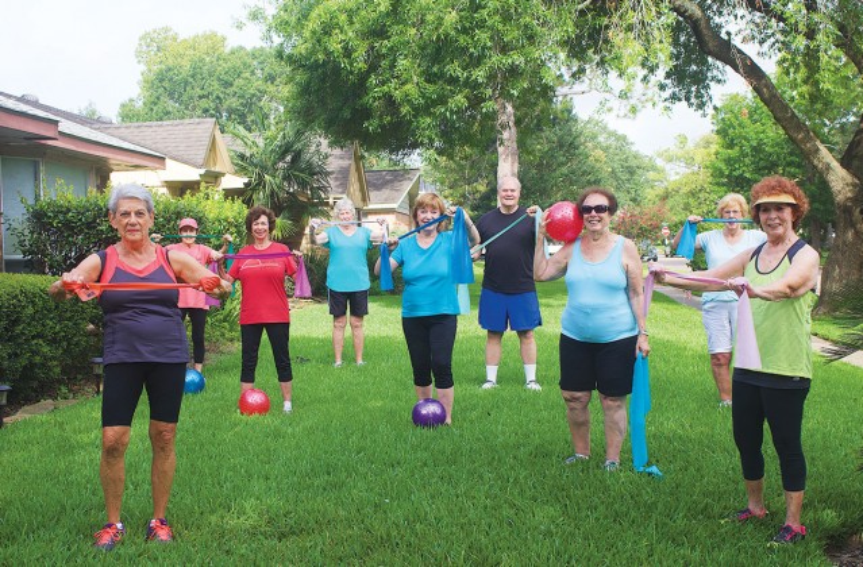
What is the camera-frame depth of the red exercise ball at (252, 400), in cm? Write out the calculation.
Edges: (238, 402), (270, 402)
Real span parallel to the image plane ≈ 30.9 cm
Span in pixels = 270 - 238 = 32 px
Focal length ≈ 740 px
Distance from the camera = focal length * real span / span in pixels = 740 * 30.9 / 32 = 714.6 cm
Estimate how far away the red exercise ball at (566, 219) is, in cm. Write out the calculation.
Edges: (564, 200), (564, 244)
Real span parallel to the image plane ≈ 30.1 cm
Span in pixels = 244 - 200 = 44 px
Distance from the camera = focal length * real span / span in pixels = 740 * 30.1 / 44 = 506.2 cm
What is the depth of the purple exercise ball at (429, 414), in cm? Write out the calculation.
Edges: (411, 413), (446, 413)
Real span parallel to the image plane ≈ 30.3 cm
Span in pixels = 446 - 411 = 35 px
Distance from the camera = focal length * real span / span in pixels = 740 * 30.3 / 35 = 640.6 cm
